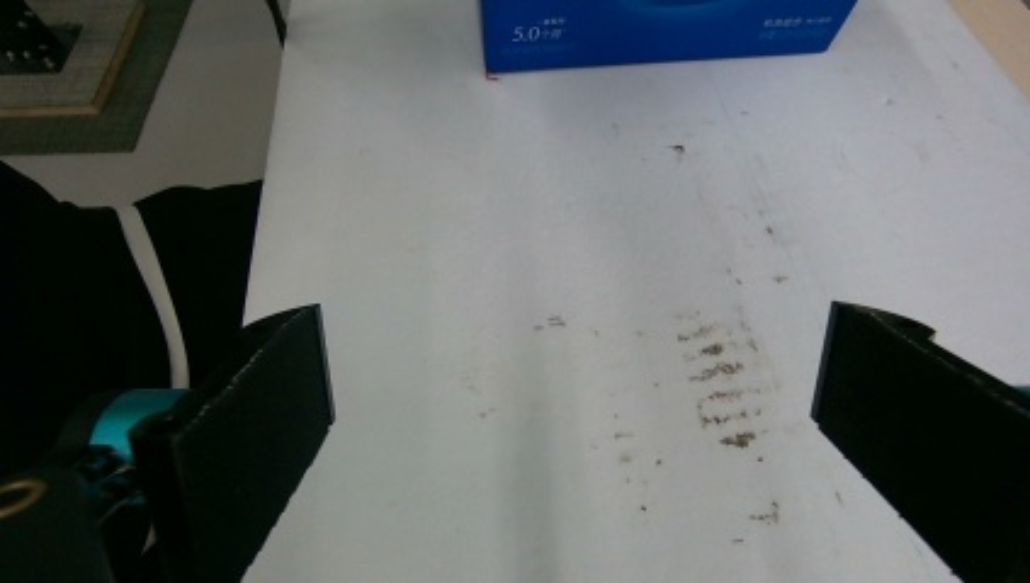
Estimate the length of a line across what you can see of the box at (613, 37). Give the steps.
True span ≈ 24.4 cm
Edge pixels: (482, 37), (834, 37)
Apparent span = 834 - 482 = 352 px
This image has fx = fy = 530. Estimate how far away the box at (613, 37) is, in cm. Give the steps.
Distance from the camera = focal length * true span / apparent span = 530 * 24.4 / 352 = 36.7 cm
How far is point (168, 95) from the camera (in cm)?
145.3
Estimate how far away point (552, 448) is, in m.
0.244
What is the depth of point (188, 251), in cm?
40.4
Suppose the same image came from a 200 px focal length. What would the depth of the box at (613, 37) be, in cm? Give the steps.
Distance from the camera = focal length * true span / apparent span = 200 * 24.4 / 352 = 13.9 cm
